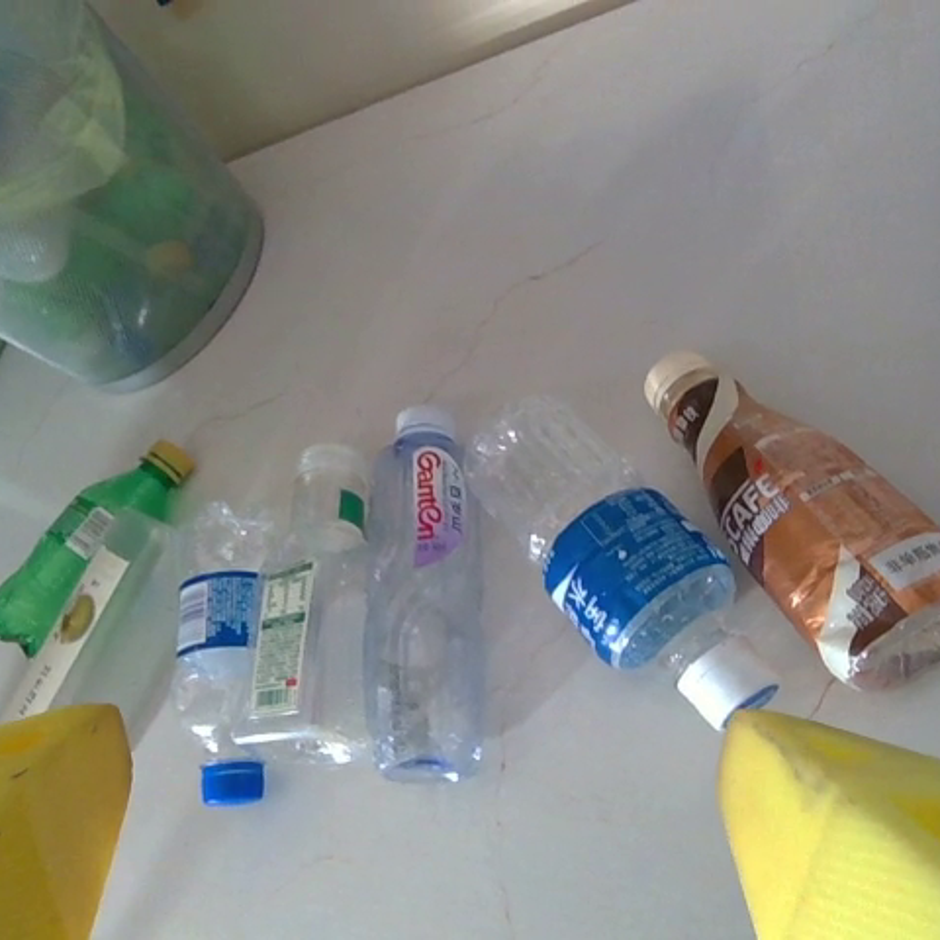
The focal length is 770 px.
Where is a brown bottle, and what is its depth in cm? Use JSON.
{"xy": [819, 535], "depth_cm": 26.3}
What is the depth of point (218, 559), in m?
0.412
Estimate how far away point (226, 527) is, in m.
0.424
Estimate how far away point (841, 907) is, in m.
0.069
